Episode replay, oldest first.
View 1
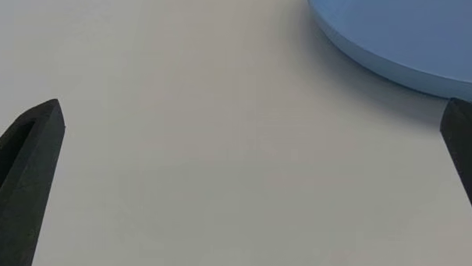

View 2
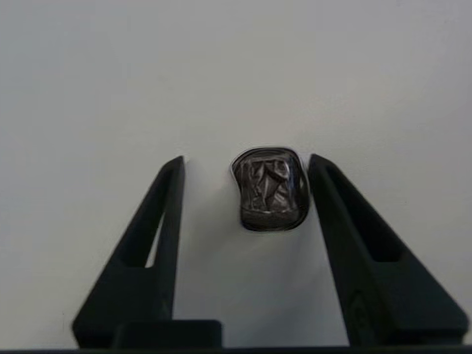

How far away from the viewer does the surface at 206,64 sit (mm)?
144 mm
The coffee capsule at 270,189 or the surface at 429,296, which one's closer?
the surface at 429,296
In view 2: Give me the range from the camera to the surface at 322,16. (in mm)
145 mm
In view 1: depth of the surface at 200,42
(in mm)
332 mm
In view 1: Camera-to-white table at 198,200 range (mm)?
231 mm
